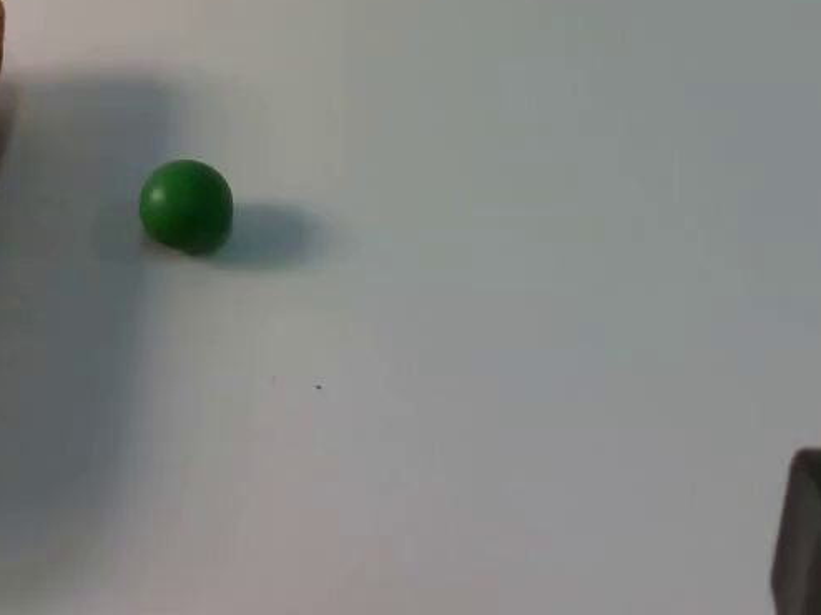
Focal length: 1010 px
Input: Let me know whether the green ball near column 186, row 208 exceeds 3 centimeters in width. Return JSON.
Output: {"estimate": true}
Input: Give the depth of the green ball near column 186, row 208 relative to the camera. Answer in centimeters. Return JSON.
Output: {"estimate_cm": 46.2}
